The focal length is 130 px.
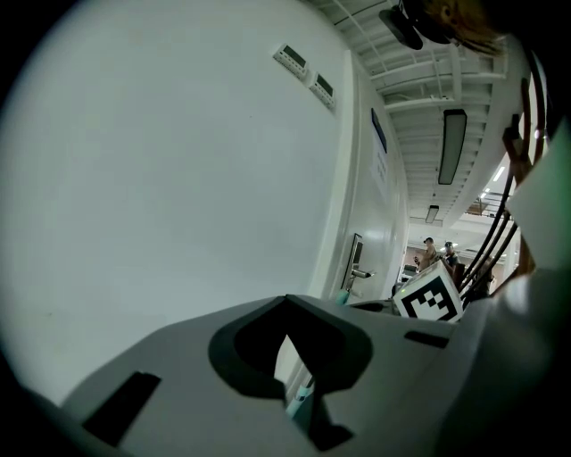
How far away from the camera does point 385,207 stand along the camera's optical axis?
71.4cm

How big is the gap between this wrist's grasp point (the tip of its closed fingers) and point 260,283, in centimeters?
12.6

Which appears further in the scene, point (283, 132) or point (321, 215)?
point (321, 215)

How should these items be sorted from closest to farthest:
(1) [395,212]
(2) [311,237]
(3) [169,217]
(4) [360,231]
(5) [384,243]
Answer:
(3) [169,217], (2) [311,237], (4) [360,231], (5) [384,243], (1) [395,212]

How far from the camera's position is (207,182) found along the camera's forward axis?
150 mm

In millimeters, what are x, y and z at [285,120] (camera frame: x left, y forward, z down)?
(0, 208, -197)

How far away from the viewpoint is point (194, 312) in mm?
152

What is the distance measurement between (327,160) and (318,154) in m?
0.035

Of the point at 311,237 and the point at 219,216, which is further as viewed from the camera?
the point at 311,237

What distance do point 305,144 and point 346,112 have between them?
25.3 cm

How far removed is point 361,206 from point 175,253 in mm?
524

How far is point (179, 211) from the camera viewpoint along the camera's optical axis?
13.4cm

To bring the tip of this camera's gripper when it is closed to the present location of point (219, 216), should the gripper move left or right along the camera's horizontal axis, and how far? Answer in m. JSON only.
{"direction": "left", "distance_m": 0.093}

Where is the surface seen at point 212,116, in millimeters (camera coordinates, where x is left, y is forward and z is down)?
(97, 136, -150)

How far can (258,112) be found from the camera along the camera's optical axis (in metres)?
0.174

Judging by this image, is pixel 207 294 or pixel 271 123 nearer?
pixel 207 294

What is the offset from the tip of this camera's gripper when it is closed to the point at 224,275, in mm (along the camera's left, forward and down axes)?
(95, 68, 14)

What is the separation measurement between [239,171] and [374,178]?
59.4cm

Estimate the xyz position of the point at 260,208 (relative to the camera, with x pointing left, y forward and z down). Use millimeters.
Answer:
(38, 203, -31)

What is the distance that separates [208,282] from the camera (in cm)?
16.3

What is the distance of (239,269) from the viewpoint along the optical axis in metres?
0.192

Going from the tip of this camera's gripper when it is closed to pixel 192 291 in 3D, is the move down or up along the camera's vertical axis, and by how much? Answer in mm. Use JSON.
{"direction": "down", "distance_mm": 31}

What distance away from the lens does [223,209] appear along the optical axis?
16.8cm

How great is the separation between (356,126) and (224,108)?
1.330 ft

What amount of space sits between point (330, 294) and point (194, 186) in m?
0.427

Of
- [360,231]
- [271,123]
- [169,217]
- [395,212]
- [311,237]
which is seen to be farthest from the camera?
[395,212]

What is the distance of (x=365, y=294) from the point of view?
661 millimetres
